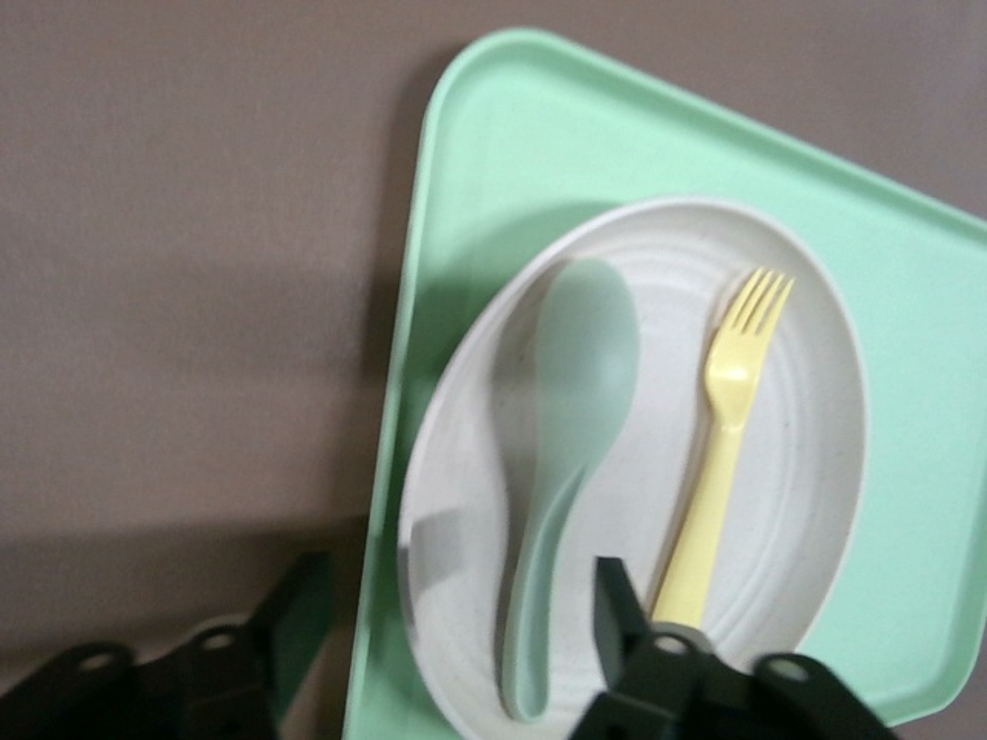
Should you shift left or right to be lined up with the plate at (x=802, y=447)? right
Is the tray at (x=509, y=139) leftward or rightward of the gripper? right
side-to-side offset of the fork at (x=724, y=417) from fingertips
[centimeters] right by 9.6 centimeters
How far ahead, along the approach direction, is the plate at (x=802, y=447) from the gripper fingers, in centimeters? 9.0 centimeters
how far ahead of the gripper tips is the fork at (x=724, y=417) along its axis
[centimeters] 6.6 centimeters
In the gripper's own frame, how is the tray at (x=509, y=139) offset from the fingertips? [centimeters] right by 1.4 centimeters; up by 13.2 centimeters; forward by 2.8 centimeters
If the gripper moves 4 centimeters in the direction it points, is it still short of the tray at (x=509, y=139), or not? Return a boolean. false
